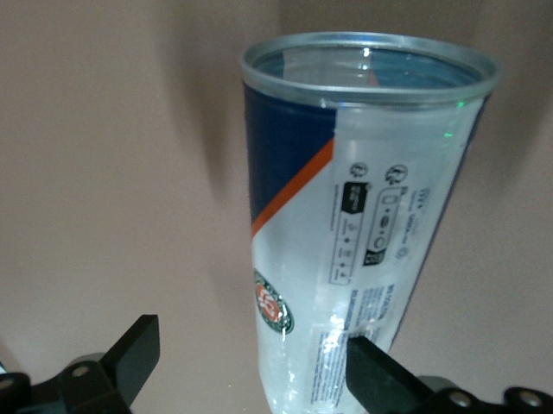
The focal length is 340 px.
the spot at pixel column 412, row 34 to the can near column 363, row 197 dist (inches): 3
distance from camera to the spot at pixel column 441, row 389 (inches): 4
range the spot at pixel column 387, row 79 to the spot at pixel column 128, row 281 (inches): 9
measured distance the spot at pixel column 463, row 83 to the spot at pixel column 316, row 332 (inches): 4
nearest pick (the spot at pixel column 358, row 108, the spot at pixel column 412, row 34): spot at pixel column 358, row 108
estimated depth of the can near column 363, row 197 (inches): 4
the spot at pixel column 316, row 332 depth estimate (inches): 5
